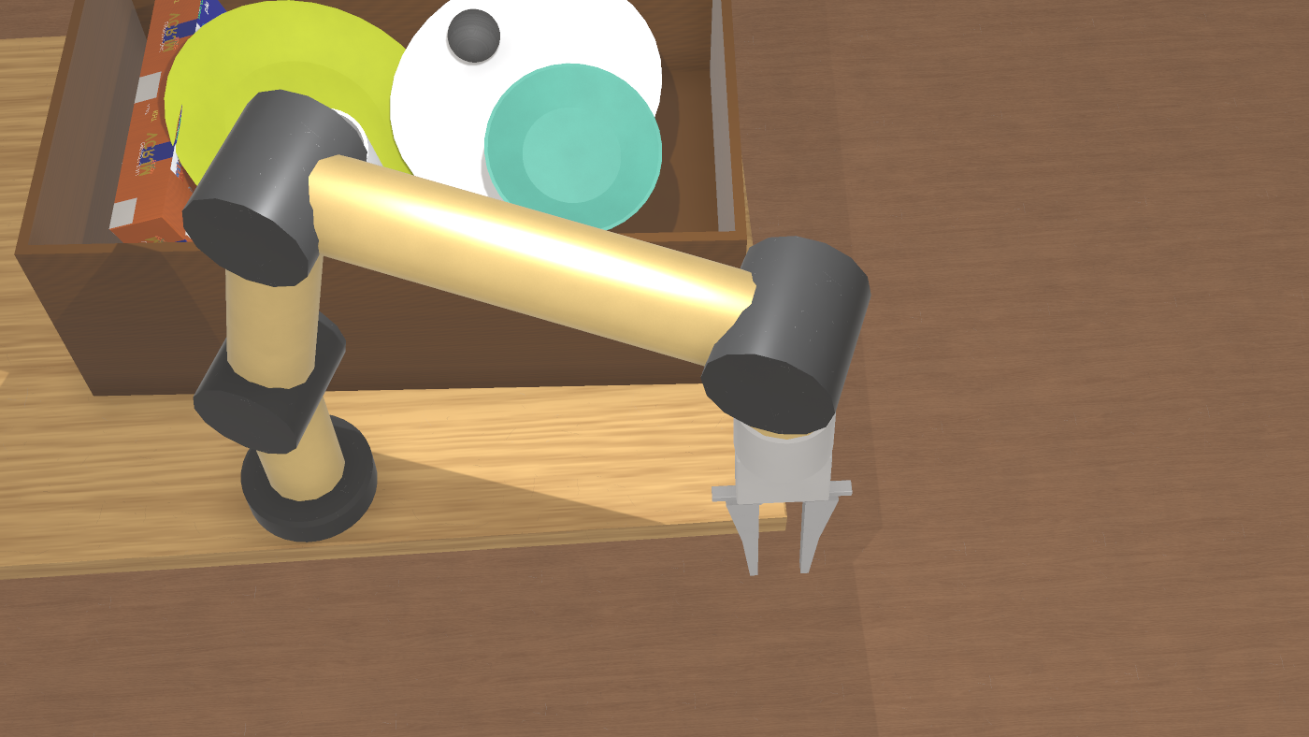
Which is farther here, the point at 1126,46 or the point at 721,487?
the point at 1126,46

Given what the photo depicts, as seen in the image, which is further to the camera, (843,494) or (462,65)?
(462,65)

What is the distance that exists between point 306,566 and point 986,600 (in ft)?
3.346

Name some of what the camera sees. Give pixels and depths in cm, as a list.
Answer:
- ball (473, 36): 149.2 cm

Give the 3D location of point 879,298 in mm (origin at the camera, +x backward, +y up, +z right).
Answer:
(-2704, 116, 375)

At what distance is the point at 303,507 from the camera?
4.618 ft

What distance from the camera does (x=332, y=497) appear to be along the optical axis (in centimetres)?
141.3

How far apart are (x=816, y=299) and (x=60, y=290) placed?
69.7cm

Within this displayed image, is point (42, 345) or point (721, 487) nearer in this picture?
point (721, 487)

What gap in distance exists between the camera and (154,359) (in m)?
1.461

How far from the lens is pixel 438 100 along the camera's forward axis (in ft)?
4.998

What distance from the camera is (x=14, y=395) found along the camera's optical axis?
151.2 centimetres

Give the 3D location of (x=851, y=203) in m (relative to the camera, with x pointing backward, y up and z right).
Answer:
(-2.814, 0.286, 0.342)

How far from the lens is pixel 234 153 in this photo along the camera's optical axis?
103.9 centimetres

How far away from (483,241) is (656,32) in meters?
0.703

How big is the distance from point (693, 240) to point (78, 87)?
584 millimetres

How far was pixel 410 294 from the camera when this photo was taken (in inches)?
54.52

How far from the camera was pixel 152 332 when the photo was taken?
1.425m
